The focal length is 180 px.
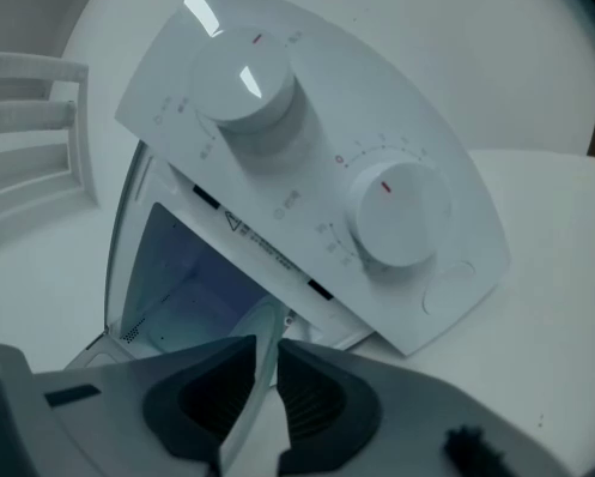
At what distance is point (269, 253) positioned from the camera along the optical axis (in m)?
0.114

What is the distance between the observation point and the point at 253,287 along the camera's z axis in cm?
42.3

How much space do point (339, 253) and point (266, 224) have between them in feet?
0.121

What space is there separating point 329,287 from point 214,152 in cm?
8.6

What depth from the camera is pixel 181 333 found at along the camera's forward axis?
0.283m

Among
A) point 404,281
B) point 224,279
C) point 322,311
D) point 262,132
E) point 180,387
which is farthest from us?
point 224,279

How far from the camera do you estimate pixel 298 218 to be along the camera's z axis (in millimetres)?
81

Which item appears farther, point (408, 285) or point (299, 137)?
point (408, 285)

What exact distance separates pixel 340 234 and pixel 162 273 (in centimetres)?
33.0

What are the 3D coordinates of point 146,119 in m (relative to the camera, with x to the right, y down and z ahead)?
(-0.075, -0.064, 0.065)

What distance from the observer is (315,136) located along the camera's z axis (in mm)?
67

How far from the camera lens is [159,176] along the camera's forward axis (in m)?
0.098

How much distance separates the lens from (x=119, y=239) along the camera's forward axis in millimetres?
116

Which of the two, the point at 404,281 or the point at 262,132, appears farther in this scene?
the point at 404,281

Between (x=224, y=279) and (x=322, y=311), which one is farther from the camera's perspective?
(x=224, y=279)

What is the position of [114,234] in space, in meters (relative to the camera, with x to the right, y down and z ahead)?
(-0.162, -0.006, 0.113)

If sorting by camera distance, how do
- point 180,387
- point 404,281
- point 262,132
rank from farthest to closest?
point 404,281 → point 262,132 → point 180,387

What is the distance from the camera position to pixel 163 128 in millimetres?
67

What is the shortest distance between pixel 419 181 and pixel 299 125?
0.049 metres

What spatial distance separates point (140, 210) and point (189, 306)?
12.64 inches

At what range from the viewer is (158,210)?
0.114m

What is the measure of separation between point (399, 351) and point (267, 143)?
6.69 inches

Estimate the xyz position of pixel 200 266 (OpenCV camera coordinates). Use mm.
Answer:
(-238, 69, 400)
